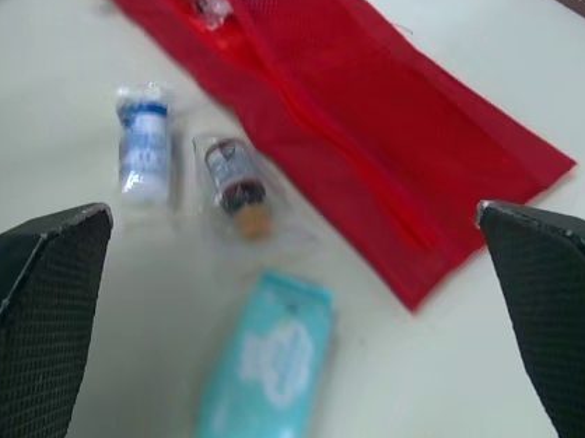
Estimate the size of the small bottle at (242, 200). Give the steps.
Real size ≈ 6.6 cm
Edge pixels: (222, 139), (256, 240)
Apparent size = √((256 - 222)² + (240 - 139)²) = 107 px
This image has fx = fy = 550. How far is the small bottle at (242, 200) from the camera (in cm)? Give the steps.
Distance from the camera = focal length · real size / apparent size = 550 · 6.6 / 107 = 33.9 cm
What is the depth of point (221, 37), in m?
0.41
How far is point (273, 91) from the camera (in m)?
0.38
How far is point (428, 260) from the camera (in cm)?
31.9
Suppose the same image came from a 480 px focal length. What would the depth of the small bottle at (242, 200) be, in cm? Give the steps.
Distance from the camera = focal length · real size / apparent size = 480 · 6.6 / 107 = 29.6 cm
